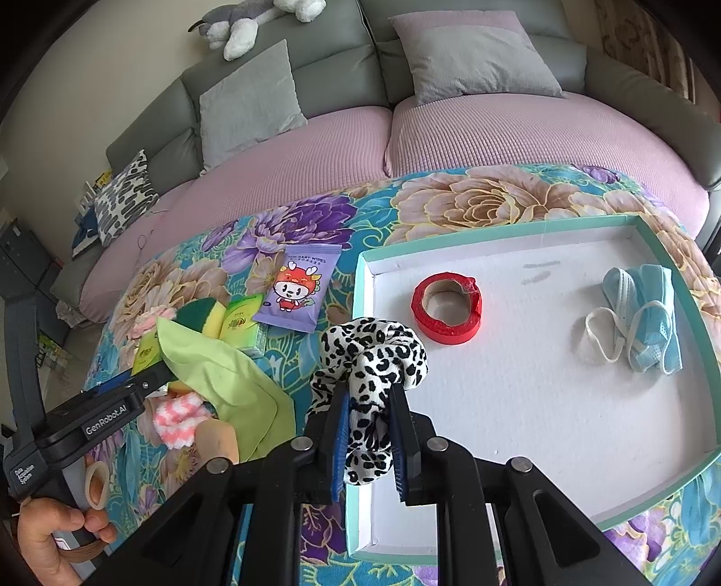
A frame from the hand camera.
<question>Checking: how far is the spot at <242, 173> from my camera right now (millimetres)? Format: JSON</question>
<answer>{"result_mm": 548}</answer>
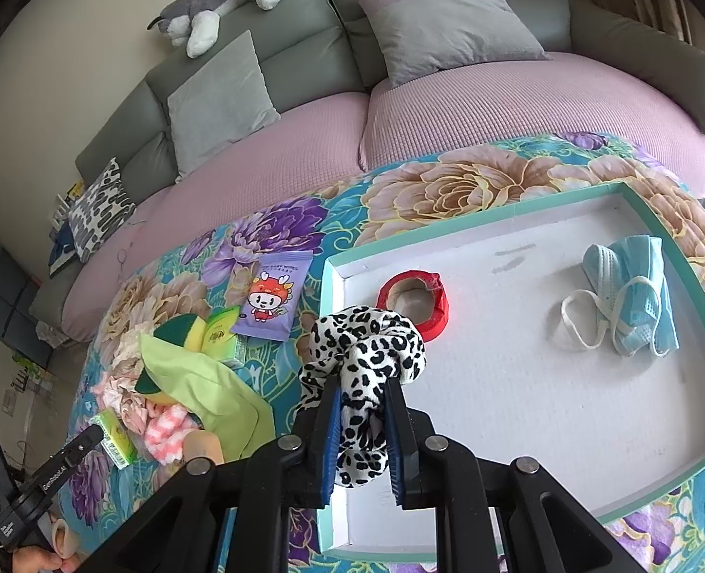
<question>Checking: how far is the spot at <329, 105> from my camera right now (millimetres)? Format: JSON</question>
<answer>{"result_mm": 697}</answer>
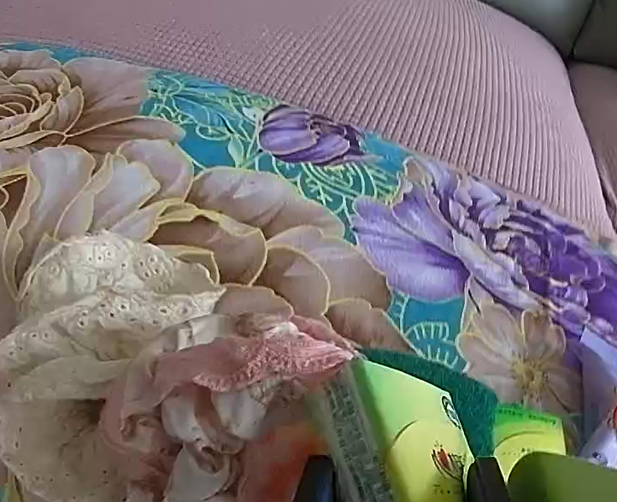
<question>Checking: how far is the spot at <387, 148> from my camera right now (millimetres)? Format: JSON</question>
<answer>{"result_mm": 365}</answer>
